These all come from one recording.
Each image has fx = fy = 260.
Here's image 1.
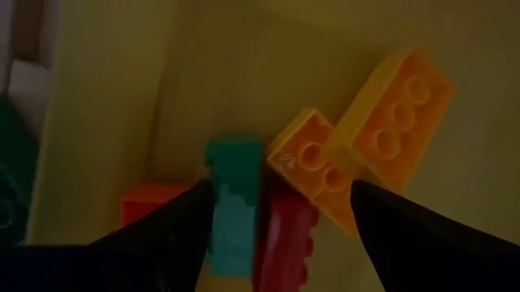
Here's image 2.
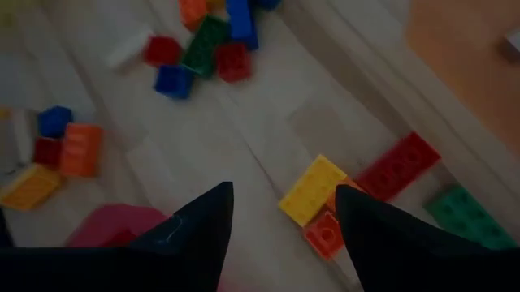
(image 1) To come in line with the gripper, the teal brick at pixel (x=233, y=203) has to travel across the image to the right.
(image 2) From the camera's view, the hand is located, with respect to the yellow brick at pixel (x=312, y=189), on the left.
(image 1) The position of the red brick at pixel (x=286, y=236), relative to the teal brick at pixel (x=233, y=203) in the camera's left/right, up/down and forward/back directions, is 2 cm right, 2 cm down and 1 cm forward.
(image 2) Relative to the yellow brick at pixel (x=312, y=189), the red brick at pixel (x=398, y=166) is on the right in the image.
